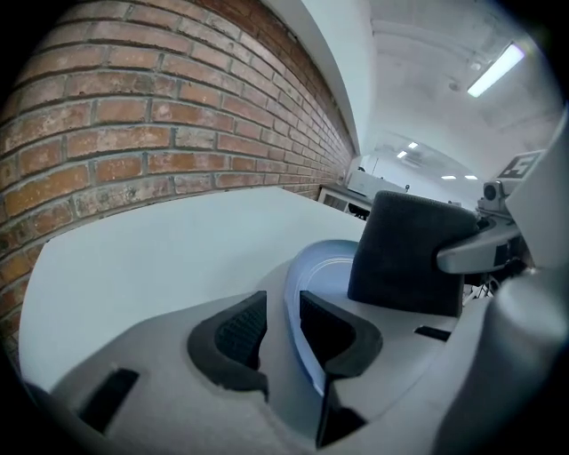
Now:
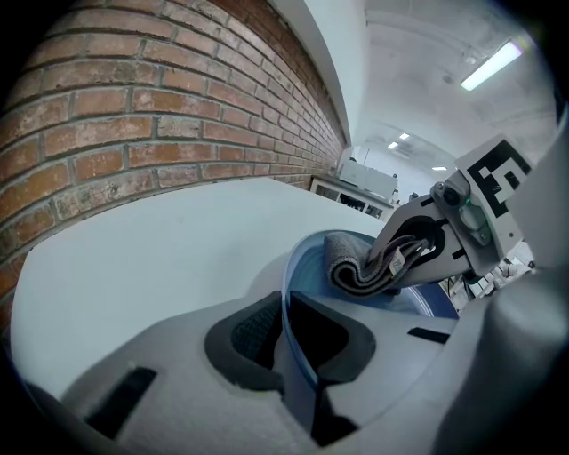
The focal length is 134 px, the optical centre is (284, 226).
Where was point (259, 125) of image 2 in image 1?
[270, 137]
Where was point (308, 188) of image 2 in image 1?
[316, 198]
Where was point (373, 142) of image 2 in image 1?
[383, 151]
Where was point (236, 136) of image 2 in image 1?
[248, 147]
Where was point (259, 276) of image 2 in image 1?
[265, 280]
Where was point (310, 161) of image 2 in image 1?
[319, 171]
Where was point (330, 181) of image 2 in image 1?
[338, 191]
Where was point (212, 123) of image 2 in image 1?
[225, 135]
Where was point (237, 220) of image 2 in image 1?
[248, 228]
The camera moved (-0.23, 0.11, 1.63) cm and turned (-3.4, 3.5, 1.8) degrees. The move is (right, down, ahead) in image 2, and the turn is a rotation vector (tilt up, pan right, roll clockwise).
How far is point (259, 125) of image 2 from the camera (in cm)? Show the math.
In image 1: (270, 137)
Lens distortion: too large to triangulate
Depth by eye ~ 44.0 cm
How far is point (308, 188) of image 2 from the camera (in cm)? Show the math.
In image 1: (316, 198)
Lens distortion: small
With the camera's turn undone = (316, 198) rotated by (3.4, -3.5, -1.8) degrees = (307, 189)
Disparity in x = 307 - 308 = -1 px, too small to triangulate
Depth by eye ~ 134.9 cm
